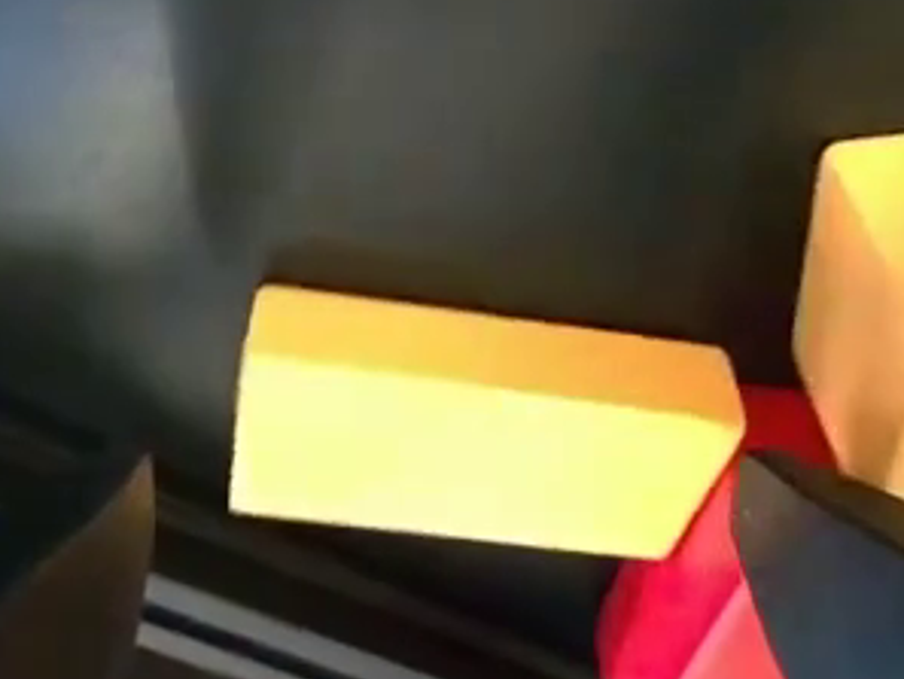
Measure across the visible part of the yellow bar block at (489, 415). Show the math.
Physical span ~ 3.0 cm
Opposite edges: (475, 537), (501, 317)
Apparent span = sqrt((501 - 475)**2 + (537 - 317)**2) = 222 px
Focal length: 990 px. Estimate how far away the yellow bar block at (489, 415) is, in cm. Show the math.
Depth = focal length * physical span / apparent span = 990 * 3.0 / 222 = 13.4 cm
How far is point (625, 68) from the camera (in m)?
0.115
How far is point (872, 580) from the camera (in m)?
0.081
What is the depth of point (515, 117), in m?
0.121
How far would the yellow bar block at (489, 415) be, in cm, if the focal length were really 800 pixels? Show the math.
Depth = focal length * physical span / apparent span = 800 * 3.0 / 222 = 10.8 cm
